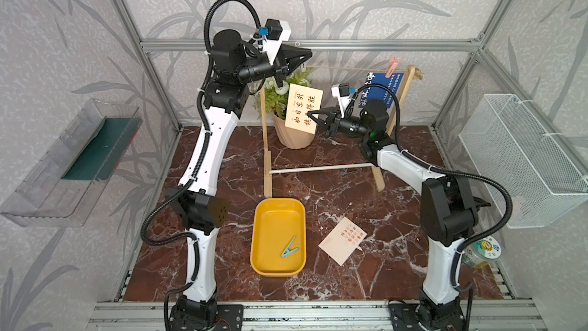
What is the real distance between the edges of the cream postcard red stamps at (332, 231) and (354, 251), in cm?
9.3
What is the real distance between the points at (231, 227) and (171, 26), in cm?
70.9
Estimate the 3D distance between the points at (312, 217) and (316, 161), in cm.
24.7
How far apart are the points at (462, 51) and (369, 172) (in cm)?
55.9
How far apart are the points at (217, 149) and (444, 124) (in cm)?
107.0
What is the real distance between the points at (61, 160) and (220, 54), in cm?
49.0
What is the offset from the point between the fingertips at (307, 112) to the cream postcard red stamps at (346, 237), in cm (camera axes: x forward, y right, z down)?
7.7, 12.9, 39.9
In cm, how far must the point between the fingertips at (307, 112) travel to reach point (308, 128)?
5.0
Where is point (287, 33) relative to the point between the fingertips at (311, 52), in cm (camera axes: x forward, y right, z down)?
-9.6, -5.5, -0.6
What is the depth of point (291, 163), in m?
1.10
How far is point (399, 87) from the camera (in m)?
0.79
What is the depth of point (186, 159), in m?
1.11
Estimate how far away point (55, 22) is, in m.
0.65
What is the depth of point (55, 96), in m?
0.65
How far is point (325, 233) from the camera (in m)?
0.91
